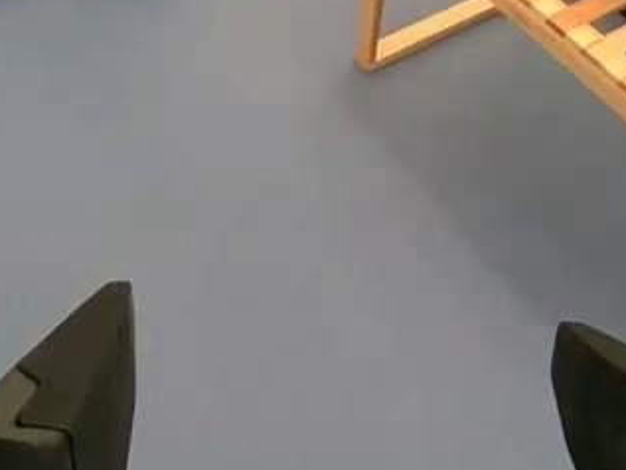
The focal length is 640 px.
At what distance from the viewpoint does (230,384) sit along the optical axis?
0.408 meters

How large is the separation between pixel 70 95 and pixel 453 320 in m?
0.358

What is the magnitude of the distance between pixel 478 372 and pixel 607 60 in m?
0.207

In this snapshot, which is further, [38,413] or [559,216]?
[559,216]

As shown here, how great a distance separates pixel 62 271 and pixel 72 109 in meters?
0.151

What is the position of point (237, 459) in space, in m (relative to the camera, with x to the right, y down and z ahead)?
(-0.045, 0.135, 0.383)

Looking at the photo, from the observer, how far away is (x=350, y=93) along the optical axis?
1.790 feet

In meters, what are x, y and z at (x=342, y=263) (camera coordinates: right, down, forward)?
(0.022, 0.020, 0.458)

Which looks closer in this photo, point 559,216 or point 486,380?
point 486,380

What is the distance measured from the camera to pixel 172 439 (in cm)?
38.9

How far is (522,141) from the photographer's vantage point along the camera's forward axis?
523 millimetres

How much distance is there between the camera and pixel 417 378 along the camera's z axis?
413 millimetres

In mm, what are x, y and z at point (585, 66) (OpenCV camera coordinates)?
(145, -90, 336)

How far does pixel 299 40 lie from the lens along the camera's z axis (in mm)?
578

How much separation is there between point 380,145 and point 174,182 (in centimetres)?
16.5

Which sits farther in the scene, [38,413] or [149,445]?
[149,445]

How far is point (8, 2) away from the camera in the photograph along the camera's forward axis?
593 mm

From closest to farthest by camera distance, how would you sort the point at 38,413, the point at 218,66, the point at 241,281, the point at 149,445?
the point at 38,413 < the point at 149,445 < the point at 241,281 < the point at 218,66

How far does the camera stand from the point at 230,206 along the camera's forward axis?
1.579 feet

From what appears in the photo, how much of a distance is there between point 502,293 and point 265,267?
168 mm

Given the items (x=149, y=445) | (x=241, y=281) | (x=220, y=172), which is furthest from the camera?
(x=220, y=172)

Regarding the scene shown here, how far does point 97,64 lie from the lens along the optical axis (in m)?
0.554

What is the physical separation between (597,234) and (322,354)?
0.230m
